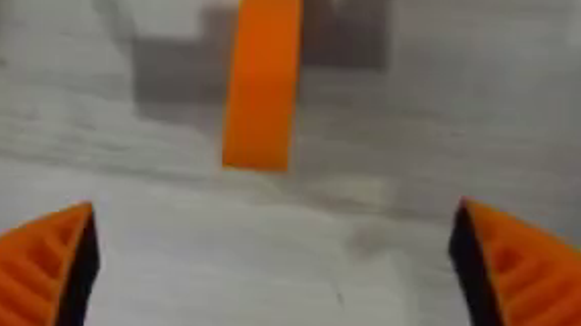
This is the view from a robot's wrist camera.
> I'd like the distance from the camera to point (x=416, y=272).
34 cm
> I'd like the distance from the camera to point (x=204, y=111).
30 cm
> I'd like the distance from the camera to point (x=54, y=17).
29 cm
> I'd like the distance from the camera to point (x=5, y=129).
31 cm
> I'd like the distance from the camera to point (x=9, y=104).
30 cm
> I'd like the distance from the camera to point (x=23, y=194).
32 cm
